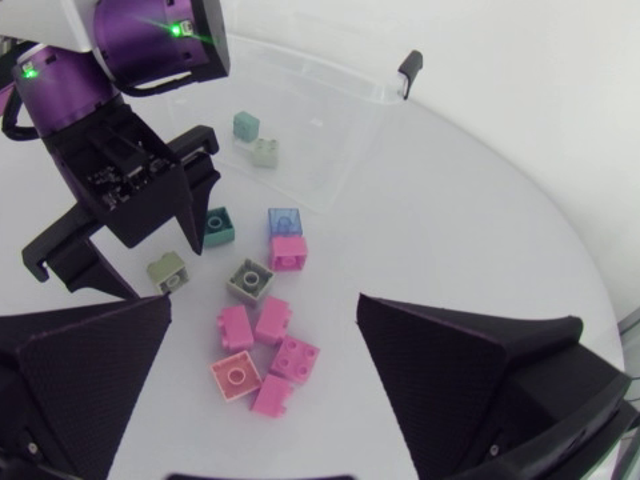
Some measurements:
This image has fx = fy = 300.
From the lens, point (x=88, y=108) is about 111 millimeters away.
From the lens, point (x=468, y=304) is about 319 millimeters away.
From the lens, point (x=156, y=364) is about 210 millimeters away.
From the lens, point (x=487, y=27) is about 411 millimeters away.
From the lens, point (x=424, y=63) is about 539 millimeters away.
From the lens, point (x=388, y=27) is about 520 millimeters away.
